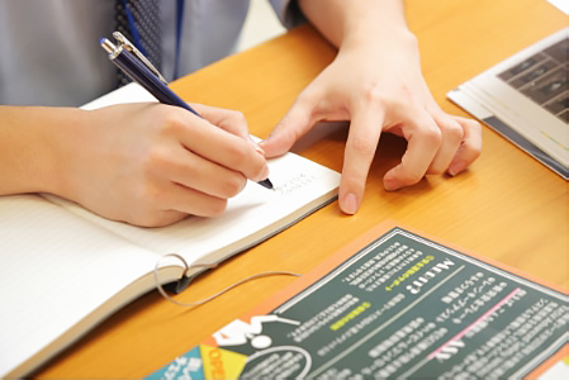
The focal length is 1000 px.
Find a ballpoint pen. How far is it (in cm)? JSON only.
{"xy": [146, 75], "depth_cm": 54.0}
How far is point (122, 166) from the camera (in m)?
0.57
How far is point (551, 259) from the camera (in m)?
0.56
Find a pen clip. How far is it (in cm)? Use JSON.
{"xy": [137, 55], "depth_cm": 55.8}
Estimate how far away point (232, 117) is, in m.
0.60
